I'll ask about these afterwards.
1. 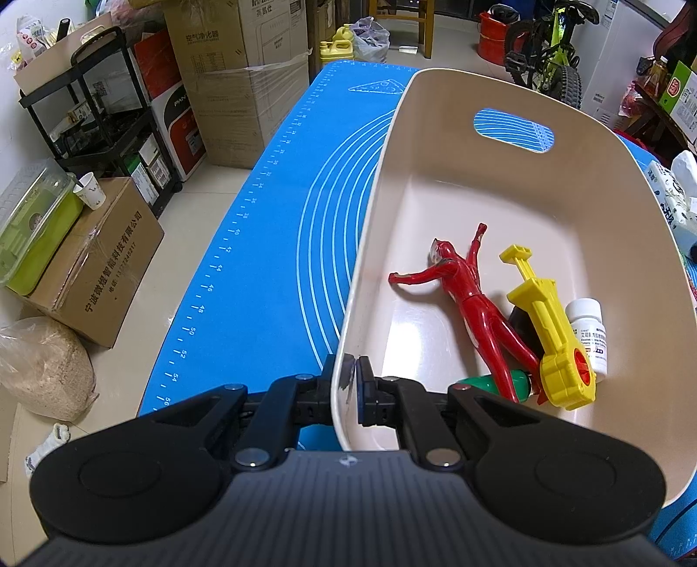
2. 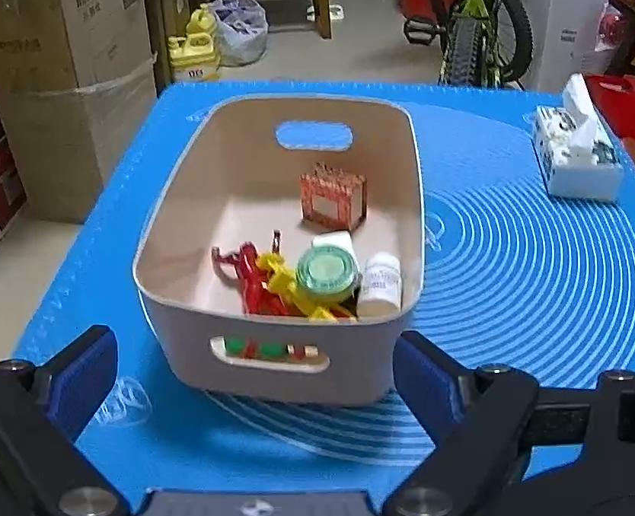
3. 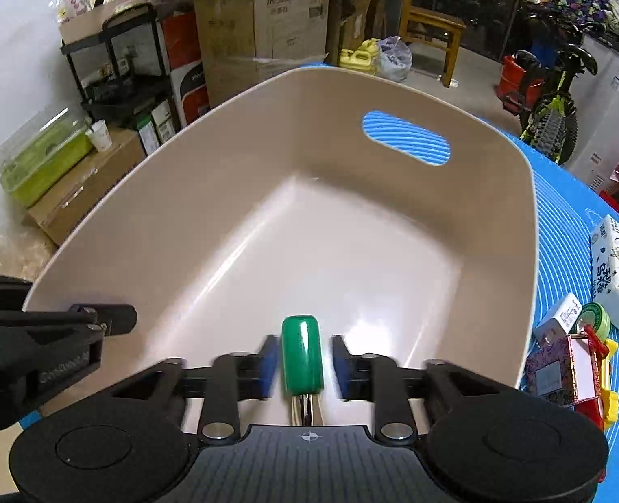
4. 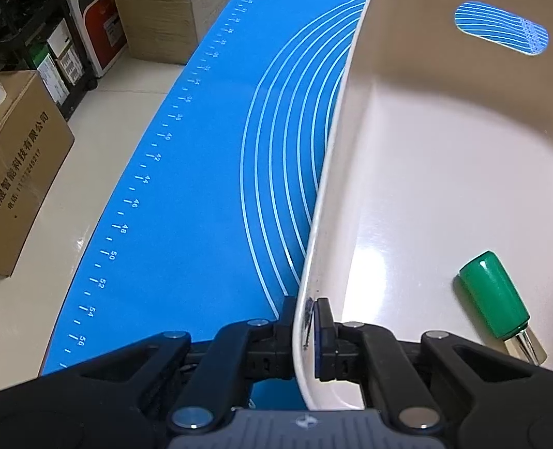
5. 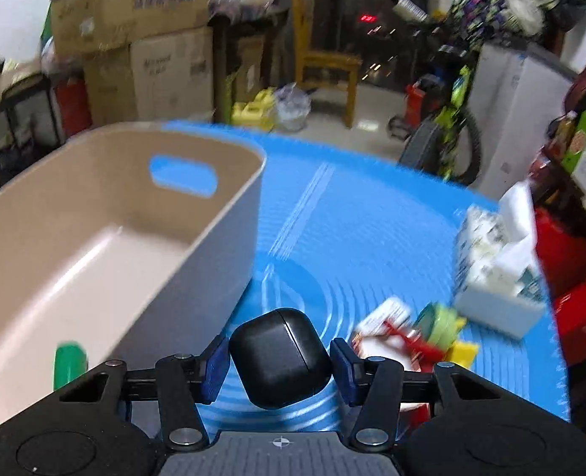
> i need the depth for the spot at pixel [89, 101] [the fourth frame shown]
0.932 meters
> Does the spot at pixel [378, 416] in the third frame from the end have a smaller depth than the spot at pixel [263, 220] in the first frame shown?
yep
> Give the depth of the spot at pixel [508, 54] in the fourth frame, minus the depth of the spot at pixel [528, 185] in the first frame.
-0.039 meters
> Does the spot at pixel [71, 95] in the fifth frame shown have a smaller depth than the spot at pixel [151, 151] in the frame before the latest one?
nope
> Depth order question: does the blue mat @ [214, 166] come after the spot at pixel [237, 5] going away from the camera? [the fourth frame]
nope
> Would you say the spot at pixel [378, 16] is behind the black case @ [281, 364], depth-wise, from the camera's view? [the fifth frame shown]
yep
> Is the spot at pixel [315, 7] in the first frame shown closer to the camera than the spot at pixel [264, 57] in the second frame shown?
yep
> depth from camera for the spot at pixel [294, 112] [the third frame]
0.249 meters
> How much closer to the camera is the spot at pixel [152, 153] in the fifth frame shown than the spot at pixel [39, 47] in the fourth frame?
0.439 meters
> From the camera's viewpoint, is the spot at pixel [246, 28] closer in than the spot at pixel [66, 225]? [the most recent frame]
nope
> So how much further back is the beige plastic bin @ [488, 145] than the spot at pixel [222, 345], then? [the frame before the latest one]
0.182 meters
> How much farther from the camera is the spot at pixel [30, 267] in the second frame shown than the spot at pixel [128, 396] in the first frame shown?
0.590 meters
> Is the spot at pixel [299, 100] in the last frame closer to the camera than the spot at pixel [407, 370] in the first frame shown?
nope
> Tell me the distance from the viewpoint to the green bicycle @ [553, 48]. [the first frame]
0.652 meters
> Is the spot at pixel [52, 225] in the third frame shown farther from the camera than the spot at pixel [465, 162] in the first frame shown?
yep
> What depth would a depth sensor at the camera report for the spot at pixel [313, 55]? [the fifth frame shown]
1.652 meters
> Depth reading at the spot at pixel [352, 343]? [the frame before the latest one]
0.099 meters
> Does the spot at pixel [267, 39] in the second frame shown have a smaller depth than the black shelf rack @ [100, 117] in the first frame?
nope
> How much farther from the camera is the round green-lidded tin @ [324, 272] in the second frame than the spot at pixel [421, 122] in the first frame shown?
0.201 meters
